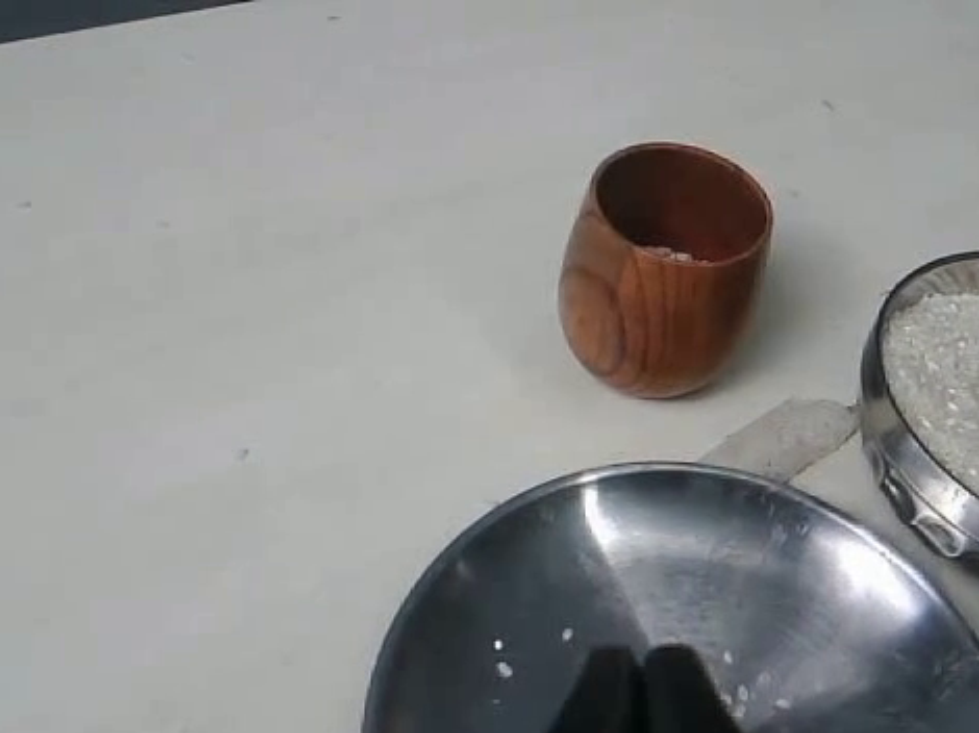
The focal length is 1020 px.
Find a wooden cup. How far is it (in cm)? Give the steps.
Pixel: (653, 313)
Edge pixels: (625, 390), (698, 149)
Apparent size = √((698 − 625)² + (390 − 149)²) = 252 px
Physical size ≈ 9.3 cm
Depth = focal length × physical size ÷ apparent size = 1020 × 9.3 ÷ 252 = 37.6 cm
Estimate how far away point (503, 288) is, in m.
0.43
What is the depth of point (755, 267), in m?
0.36
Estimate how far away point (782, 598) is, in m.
0.35
